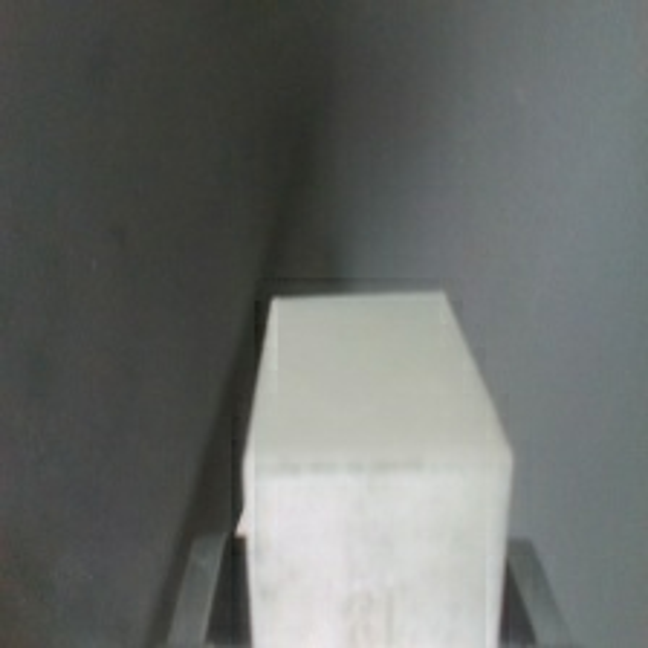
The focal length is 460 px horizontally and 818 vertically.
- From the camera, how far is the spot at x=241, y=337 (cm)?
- 16.0 cm.
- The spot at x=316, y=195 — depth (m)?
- 0.151 m.
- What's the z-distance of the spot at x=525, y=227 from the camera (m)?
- 0.154 m.
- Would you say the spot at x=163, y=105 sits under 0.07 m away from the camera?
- No.
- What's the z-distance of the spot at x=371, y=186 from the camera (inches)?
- 5.9 in.
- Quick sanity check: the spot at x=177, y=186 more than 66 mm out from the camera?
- Yes.
